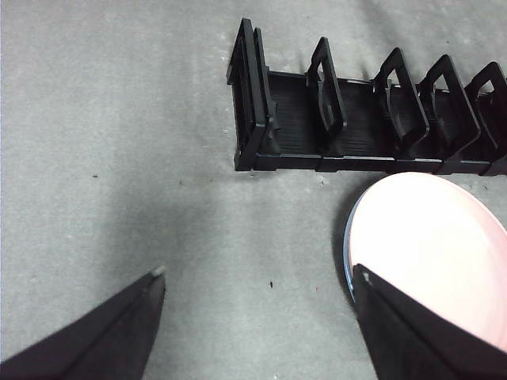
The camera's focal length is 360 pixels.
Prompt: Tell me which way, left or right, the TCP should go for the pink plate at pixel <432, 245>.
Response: My answer: right.

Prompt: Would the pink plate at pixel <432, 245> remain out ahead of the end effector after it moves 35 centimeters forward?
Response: No

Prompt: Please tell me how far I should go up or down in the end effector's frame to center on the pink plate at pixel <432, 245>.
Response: It's 11.3 centimeters down in the gripper's frame.

